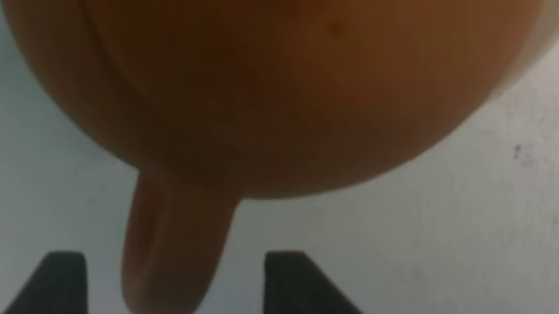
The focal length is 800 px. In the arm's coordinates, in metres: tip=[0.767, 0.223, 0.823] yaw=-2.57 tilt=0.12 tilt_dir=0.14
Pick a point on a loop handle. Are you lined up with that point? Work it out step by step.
Loop handle: pixel (167, 261)
Going straight down, the gripper lands at: (187, 250)
Error right in the image ≈ -0.003 m
Error up in the image ≈ -0.003 m
Image right, in the arm's axes = (cos(yaw), sin(yaw)) = (cos(-2.57), sin(-2.57)) = (-0.841, -0.541)
Image up, in the arm's axes = (-sin(yaw), cos(yaw)) = (0.541, -0.841)
Move = error right × image right + error up × image up = -0.003 × (-0.841, -0.541) + (-0.003) × (0.541, -0.841) = (0.001, 0.004) m
New position = tip + move = (0.767, 0.223) + (0.001, 0.004) = (0.768, 0.227) m
Distance to move = √(0.001² + 0.004²) = 0.004 m
Lined up (within 0.02 m)? 0.004 < 0.02, so yes
